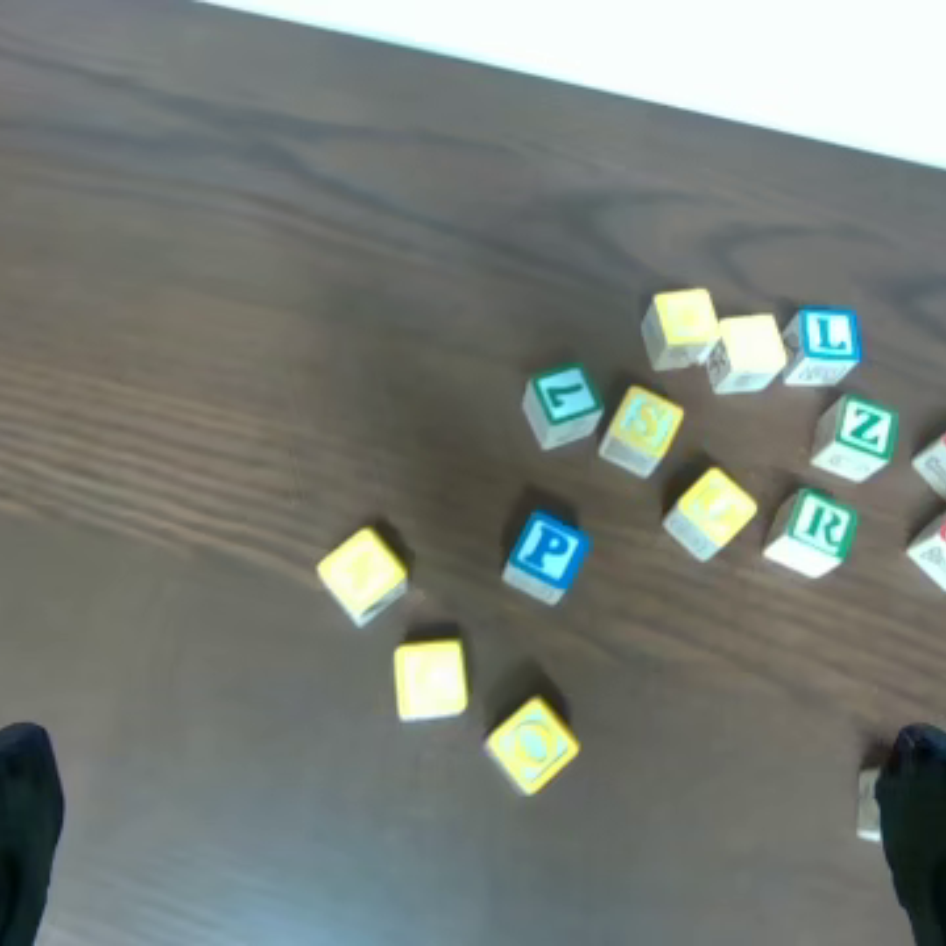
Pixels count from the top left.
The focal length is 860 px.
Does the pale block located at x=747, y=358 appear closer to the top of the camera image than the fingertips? Yes.
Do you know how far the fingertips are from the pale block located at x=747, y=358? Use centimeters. 39.0cm.
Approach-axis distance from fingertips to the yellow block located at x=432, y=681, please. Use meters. 0.227m.
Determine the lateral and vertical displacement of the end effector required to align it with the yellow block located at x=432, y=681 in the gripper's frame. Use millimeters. 13mm to the left and 176mm down.
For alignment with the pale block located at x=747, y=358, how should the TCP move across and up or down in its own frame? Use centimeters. 14.8cm to the right and 6.9cm down.
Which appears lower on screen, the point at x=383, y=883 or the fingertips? The point at x=383, y=883.
